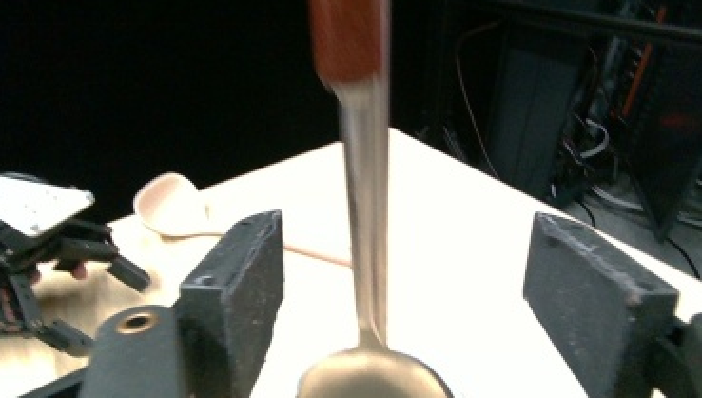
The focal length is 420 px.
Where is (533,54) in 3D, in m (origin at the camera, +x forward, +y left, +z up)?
(1.260, -0.563, 0.445)

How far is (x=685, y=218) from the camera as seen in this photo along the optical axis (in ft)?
5.090

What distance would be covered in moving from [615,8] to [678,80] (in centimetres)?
33.3

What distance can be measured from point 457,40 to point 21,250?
1367 mm

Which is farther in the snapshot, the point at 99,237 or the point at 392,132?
the point at 392,132

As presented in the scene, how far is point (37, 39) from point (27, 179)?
0.693m

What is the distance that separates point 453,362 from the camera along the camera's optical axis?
13.75 inches

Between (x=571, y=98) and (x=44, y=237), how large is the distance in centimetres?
134.3

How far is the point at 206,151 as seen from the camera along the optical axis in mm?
1147

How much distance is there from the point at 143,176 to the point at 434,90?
0.975 m

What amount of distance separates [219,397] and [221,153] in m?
1.167

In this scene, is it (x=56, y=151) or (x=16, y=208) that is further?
(x=56, y=151)

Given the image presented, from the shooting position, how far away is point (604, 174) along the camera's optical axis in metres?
1.663

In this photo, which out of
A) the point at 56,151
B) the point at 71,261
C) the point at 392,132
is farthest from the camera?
the point at 56,151

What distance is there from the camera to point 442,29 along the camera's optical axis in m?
1.349

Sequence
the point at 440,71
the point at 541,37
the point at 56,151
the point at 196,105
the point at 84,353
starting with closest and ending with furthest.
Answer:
the point at 84,353, the point at 56,151, the point at 196,105, the point at 541,37, the point at 440,71

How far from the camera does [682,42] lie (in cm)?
86.1

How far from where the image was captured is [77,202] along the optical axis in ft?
1.086

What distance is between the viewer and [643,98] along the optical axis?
1.574 meters

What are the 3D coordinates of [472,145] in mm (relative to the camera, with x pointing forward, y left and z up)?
(1576, -468, 204)

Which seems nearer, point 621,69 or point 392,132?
point 392,132

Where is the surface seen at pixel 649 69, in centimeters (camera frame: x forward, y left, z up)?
(153.1, -113.4, 49.1)

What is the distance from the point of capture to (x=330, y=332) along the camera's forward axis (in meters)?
0.378
